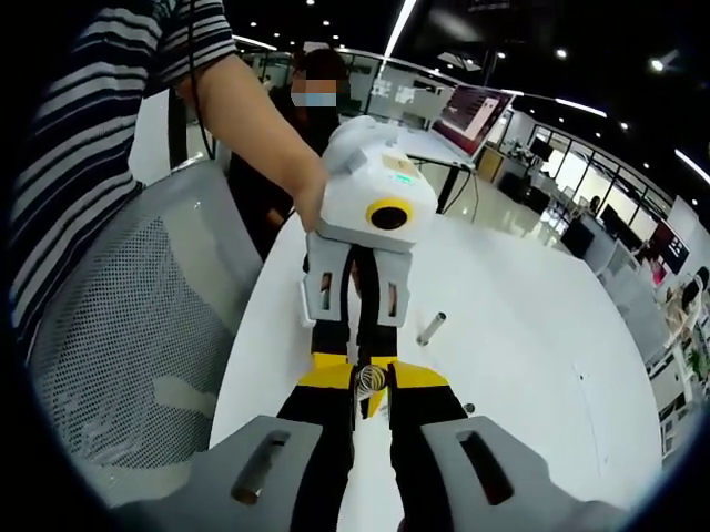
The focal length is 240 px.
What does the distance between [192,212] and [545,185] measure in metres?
5.67

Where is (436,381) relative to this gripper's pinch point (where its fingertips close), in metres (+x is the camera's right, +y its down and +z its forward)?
(0.024, -0.015, -0.044)

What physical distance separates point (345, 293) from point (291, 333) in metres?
0.14

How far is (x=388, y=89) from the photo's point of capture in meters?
4.28

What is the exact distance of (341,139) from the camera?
13.4 cm

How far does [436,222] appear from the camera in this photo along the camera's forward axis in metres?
0.56

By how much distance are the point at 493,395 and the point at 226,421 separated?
0.31m

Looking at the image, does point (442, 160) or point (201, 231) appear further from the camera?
point (442, 160)

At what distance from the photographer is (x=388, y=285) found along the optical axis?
0.17 metres

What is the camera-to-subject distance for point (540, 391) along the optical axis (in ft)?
0.81

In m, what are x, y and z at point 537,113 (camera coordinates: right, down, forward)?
(4.293, -3.728, 3.747)

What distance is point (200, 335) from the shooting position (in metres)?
0.20

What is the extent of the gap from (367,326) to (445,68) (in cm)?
614.6

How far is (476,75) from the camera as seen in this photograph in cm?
375.6

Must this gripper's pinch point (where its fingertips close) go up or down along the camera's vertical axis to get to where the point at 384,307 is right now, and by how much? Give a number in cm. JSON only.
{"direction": "up", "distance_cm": 3.0}

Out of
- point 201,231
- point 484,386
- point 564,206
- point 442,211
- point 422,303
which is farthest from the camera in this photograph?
point 564,206

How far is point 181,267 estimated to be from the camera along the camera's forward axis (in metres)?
0.18

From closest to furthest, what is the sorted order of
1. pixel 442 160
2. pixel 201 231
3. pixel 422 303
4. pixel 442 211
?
pixel 201 231, pixel 422 303, pixel 442 160, pixel 442 211

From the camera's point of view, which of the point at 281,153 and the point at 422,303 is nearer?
the point at 281,153

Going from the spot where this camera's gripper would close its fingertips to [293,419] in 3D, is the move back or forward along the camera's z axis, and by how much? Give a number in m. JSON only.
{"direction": "back", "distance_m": 0.066}

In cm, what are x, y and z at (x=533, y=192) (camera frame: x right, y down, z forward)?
(354.5, -149.6, 388.0)

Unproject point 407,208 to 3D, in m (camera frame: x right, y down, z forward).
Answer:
(0.025, -0.031, 0.132)

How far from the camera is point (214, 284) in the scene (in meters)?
0.23

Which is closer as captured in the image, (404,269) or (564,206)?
(404,269)

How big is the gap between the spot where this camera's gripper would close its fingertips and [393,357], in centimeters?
3.5

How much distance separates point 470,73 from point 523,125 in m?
1.82

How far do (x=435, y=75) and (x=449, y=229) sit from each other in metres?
5.64
